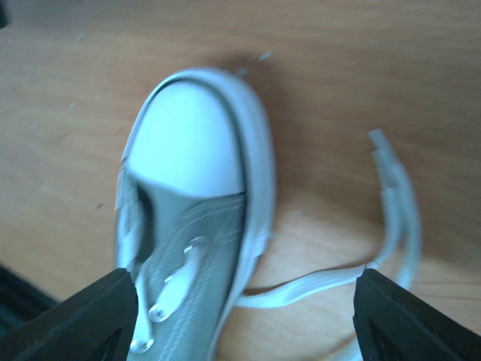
Prompt: Along the tool's pointing axis, how far past the tip is the grey sneaker @ x=196, y=187 (inches)? Tell me briefly.
Response: Approximately 1.7 inches.

Prompt: so is the grey sneaker @ x=196, y=187 left of the tool tip or what
Response: Yep

Prompt: How far above or below the gripper's pointing line does the grey sneaker @ x=196, y=187 sit in the in-hand camera (inches)? Tell me briefly.
Response: It's 0.5 inches up.

